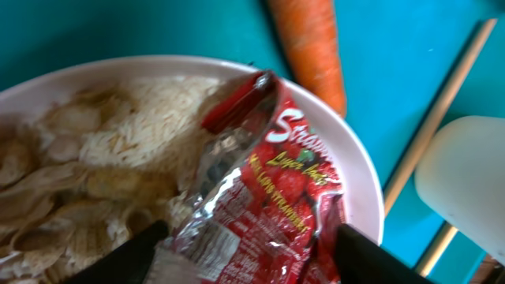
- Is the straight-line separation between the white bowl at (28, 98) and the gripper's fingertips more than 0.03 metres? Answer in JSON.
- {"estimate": true}
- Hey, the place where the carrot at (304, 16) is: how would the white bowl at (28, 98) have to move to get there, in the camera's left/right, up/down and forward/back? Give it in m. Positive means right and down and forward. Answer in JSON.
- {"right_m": 0.078, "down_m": -0.028, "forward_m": 0.013}
